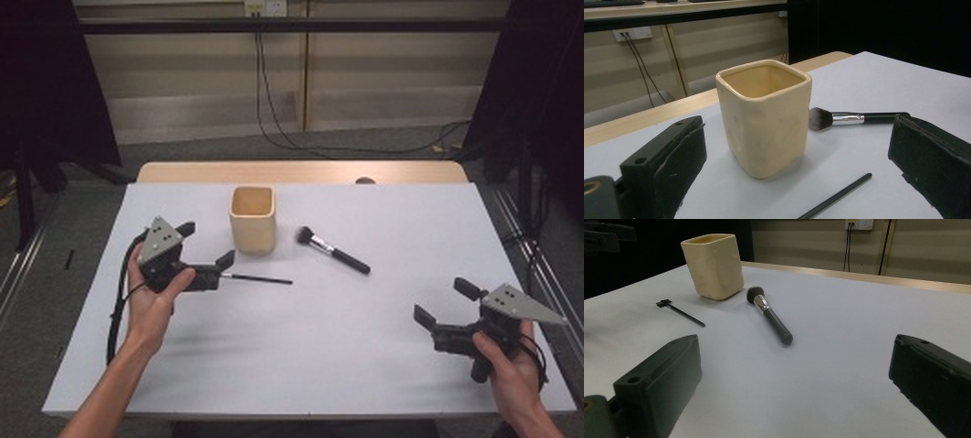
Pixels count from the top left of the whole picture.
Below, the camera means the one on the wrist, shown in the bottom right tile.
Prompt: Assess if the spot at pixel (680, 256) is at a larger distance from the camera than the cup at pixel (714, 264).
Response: yes

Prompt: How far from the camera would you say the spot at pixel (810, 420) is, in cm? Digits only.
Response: 17.4

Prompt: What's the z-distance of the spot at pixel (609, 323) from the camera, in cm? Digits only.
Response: 35.6

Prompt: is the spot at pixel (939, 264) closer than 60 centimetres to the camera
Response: no

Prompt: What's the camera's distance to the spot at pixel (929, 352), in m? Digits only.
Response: 0.071

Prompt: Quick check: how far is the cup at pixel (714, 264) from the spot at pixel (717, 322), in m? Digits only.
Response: 0.107

